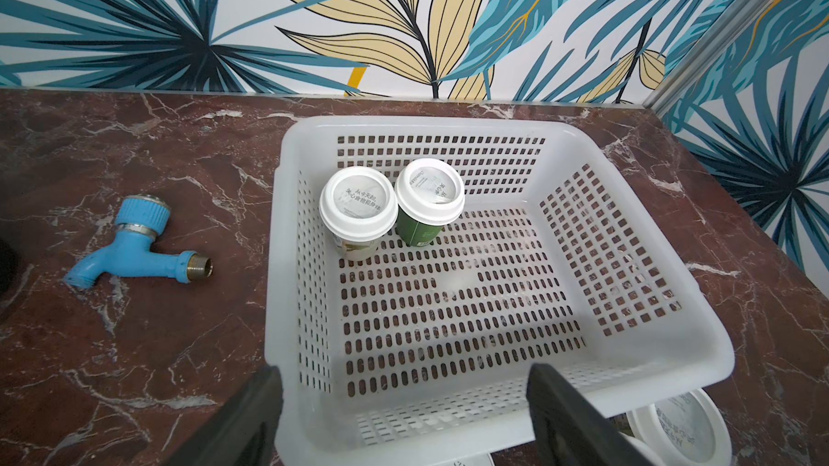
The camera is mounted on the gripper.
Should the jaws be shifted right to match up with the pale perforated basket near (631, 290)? yep
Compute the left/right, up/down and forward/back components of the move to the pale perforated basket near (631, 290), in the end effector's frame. right by 0.228 m, then down by 0.126 m, then forward by 0.176 m
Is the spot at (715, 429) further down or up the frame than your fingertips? down
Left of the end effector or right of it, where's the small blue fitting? left
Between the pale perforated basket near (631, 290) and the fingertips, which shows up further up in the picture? the pale perforated basket near (631, 290)
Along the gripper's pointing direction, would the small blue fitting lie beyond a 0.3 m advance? nope
